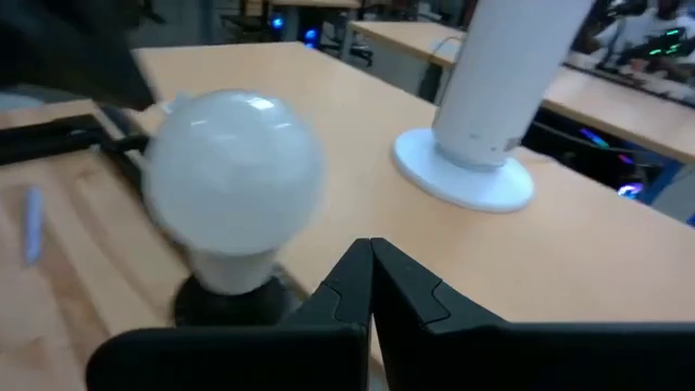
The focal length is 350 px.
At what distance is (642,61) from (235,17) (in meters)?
3.195

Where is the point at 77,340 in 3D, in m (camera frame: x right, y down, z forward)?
(-0.247, 0.136, 0.327)

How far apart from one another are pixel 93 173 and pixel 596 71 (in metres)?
2.185

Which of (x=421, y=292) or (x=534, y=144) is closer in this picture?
(x=421, y=292)

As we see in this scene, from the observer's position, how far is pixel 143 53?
3.108ft

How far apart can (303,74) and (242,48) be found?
0.260m

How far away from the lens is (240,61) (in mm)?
1032

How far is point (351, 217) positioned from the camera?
54.8cm

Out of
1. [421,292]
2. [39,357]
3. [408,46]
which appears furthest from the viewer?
[408,46]

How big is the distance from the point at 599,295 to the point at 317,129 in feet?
1.884

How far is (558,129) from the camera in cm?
139.8

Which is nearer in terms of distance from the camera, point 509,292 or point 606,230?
point 509,292

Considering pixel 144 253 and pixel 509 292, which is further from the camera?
pixel 509 292

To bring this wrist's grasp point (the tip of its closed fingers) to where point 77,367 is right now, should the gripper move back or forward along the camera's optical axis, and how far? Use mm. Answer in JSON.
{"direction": "forward", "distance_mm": 199}

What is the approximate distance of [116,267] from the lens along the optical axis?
0.397 meters

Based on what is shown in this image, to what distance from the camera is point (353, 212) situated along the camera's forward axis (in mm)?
559

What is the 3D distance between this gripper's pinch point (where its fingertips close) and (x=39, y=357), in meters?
0.364

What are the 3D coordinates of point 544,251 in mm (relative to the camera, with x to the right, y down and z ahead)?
(322, 93, 570)

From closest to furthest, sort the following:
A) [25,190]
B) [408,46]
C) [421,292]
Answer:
[421,292]
[25,190]
[408,46]

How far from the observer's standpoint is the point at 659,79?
180.4cm

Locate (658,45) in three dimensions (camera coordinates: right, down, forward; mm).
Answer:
(1852, -877, 2085)

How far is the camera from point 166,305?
1.220 feet

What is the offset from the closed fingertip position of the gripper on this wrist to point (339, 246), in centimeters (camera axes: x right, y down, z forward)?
(-1.8, 5.3, 38.4)

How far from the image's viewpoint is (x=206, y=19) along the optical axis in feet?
10.895

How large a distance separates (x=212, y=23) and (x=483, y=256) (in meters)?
3.625

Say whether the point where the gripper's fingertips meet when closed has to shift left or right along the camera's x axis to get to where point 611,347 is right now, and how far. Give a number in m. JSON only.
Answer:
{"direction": "right", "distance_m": 0.017}

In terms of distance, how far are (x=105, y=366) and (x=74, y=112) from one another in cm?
77.6
